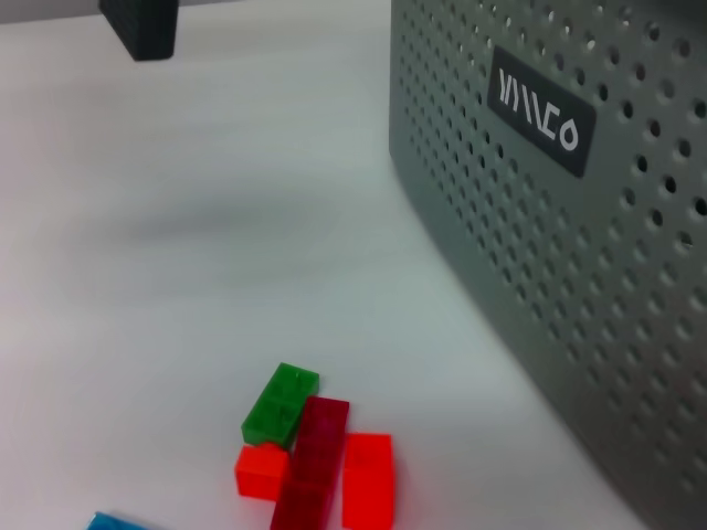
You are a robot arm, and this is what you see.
the surface at (x=115, y=373) z distance from camera: 26.4 centimetres
closer to viewer the bin wall @ (x=552, y=221) vs the surface at (x=190, y=354): The bin wall @ (x=552, y=221)
proximity winner the surface at (x=197, y=232) vs the surface at (x=66, y=98): The surface at (x=197, y=232)
farther from viewpoint the surface at (x=643, y=120) vs the surface at (x=218, y=172): The surface at (x=218, y=172)
distance from camera to the surface at (x=519, y=294): 25.2 centimetres
